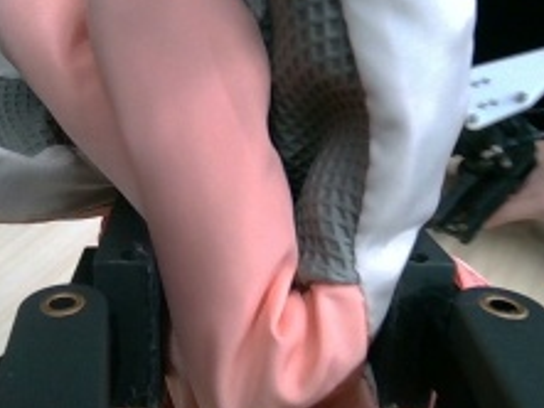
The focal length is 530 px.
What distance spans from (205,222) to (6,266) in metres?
0.302

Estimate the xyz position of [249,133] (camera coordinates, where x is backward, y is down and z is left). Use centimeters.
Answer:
(-6.9, -0.9, 0.3)

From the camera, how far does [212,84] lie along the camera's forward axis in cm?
6.7

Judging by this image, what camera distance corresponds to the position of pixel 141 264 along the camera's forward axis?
0.073 m

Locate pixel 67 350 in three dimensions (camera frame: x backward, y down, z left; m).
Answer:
(-0.059, 0.017, 0.023)

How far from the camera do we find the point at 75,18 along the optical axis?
0.227ft

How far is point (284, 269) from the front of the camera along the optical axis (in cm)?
7.3

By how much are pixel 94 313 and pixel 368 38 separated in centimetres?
4.7

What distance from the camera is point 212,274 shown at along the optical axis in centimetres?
7.0

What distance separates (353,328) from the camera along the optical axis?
0.074 m

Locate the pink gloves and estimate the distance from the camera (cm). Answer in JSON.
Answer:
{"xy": [198, 158], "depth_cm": 6.7}

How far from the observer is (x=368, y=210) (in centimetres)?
7.2

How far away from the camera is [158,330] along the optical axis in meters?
0.078
